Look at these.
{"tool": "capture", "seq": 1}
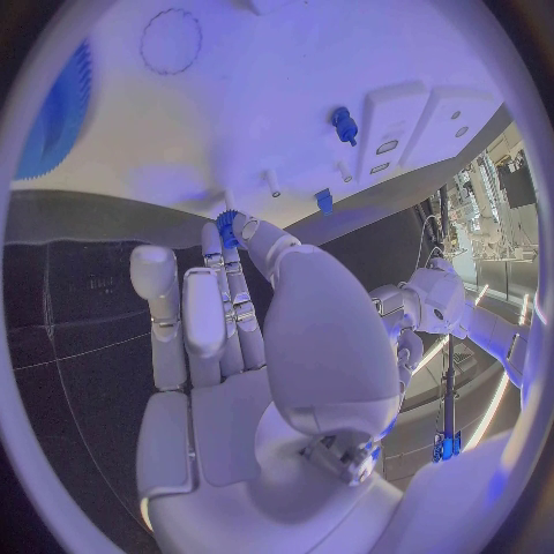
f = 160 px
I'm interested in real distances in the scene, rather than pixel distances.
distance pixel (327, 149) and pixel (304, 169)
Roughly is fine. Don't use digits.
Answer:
one inch
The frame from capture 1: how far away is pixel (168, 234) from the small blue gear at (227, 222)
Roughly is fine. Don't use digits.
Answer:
three inches
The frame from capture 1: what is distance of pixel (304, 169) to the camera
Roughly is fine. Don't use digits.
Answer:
five inches
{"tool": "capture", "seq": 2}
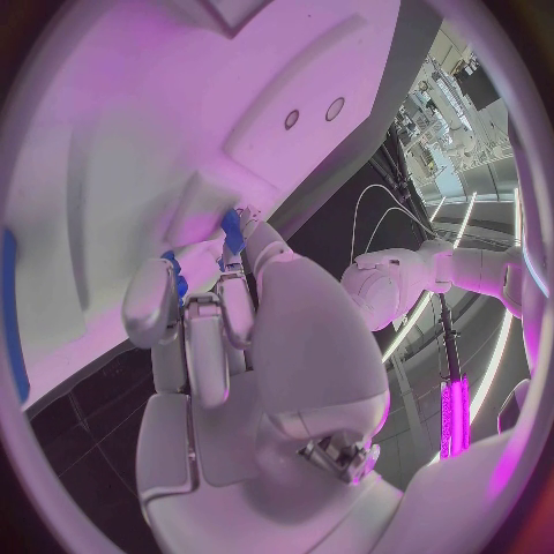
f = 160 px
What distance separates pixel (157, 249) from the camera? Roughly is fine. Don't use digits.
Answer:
four inches
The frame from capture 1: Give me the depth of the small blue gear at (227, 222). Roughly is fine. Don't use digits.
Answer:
five inches
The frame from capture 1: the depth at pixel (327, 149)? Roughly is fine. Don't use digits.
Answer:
four inches
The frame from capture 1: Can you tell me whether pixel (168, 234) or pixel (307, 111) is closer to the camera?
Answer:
pixel (307, 111)
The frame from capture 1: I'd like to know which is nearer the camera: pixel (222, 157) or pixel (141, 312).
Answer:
pixel (222, 157)
